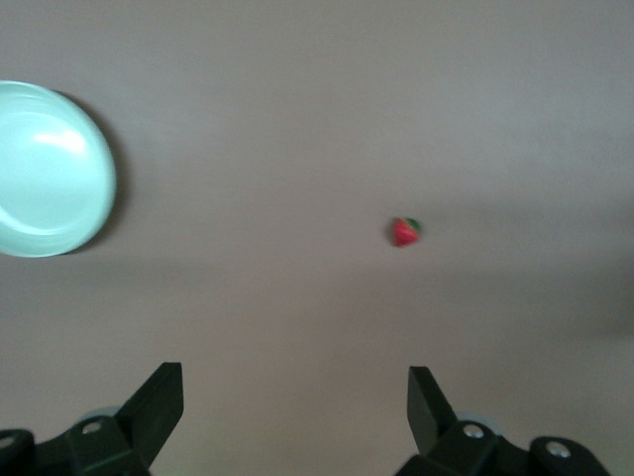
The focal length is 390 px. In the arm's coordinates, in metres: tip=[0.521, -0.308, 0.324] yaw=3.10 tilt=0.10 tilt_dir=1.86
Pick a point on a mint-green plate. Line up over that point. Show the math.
Mint-green plate: pixel (57, 180)
Spot straight below the gripper: (303, 245)
Gap right in the image ~ -0.292 m
Gap up in the image ~ 0.087 m
Image right, in the arm's axes = (cos(yaw), sin(yaw)) = (cos(3.10), sin(3.10)) = (-0.999, 0.042)
Image up, in the arm's axes = (-sin(yaw), cos(yaw)) = (-0.042, -0.999)
Move = gap right * image right + gap up * image up = -0.292 * (-0.999, 0.042) + 0.087 * (-0.042, -0.999) = (0.288, -0.099) m
New position = tip + move = (0.521, -0.308) + (0.288, -0.099) = (0.809, -0.407) m
Length of the move = sqrt(0.288**2 + (-0.099)**2) = 0.305 m
Lined up before moving (within 0.02 m)? 0.305 >= 0.02, so no
